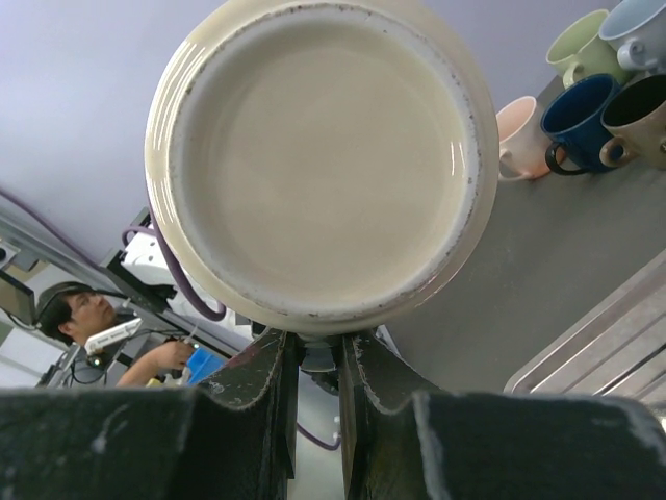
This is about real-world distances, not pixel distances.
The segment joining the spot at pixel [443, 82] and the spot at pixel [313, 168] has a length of 34 millimeters.
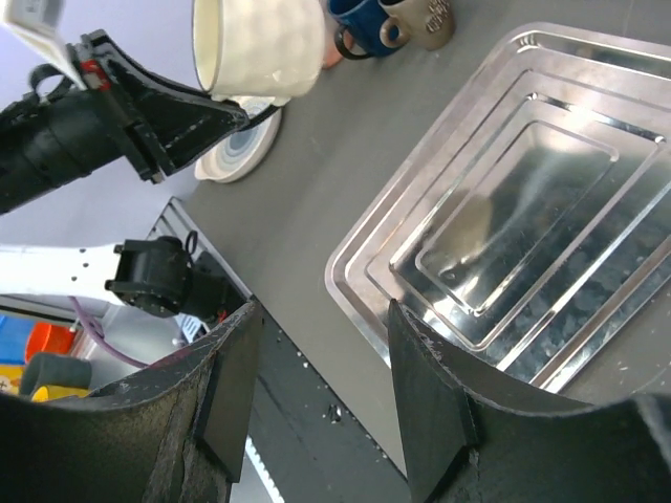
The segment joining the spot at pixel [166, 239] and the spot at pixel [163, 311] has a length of 90 millimeters.
